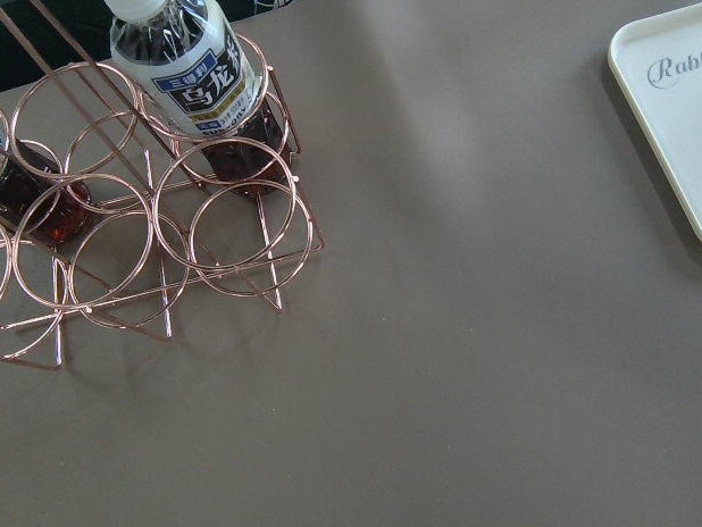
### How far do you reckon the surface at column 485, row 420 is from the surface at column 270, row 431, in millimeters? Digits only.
153

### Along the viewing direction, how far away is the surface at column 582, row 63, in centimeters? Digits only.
45

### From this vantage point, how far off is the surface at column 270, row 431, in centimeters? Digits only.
38

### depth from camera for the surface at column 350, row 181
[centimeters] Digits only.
44

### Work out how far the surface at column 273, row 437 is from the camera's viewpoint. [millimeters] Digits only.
380

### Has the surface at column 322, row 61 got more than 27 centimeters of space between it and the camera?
yes

